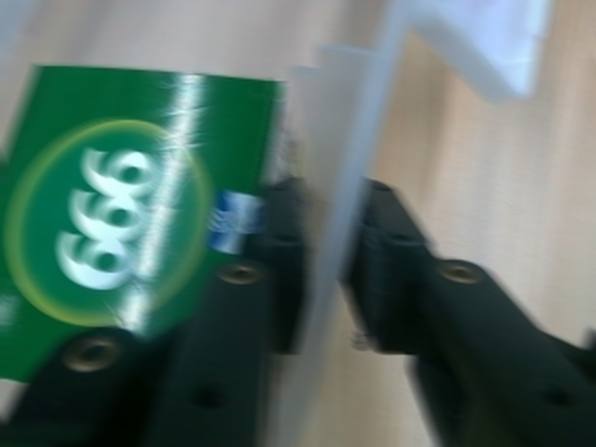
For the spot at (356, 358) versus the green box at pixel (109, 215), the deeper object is the spot at (356, 358).
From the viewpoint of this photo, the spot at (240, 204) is 8.9 cm away.
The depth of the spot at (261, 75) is 20.0 cm.
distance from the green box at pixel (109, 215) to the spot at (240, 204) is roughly 3.8 cm
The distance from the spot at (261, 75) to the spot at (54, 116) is 11.0 cm.
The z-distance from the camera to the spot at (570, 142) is 17.3 cm.
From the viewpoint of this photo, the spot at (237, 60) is 20.4 cm away.
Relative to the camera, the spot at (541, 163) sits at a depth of 17.2 cm.
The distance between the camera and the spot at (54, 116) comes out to 11.1 cm.
